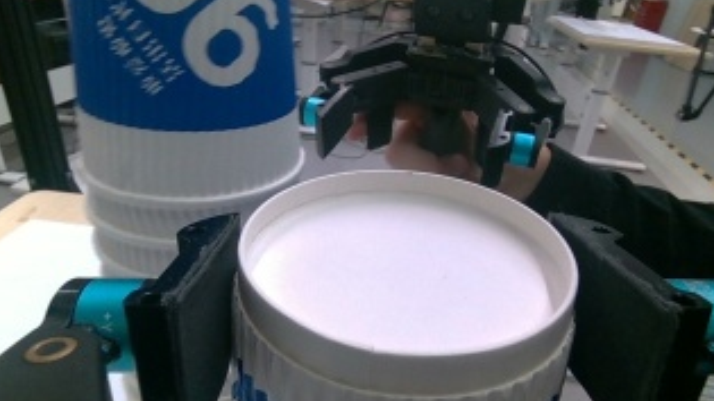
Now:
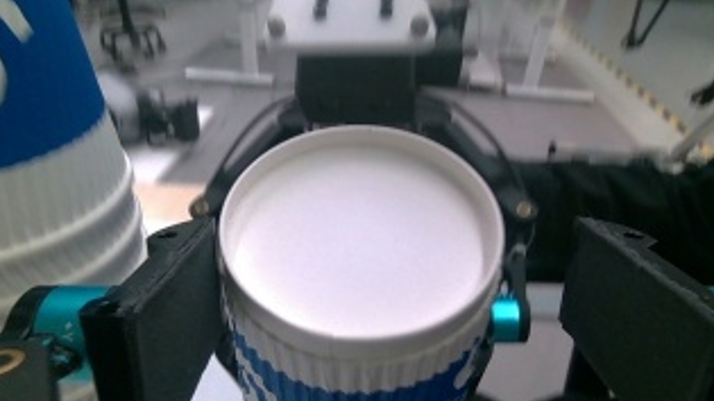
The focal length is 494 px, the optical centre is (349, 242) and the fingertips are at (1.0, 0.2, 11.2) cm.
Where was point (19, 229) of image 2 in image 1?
[214, 183]
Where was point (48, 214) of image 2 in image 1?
[237, 176]
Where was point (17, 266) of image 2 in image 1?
[208, 210]
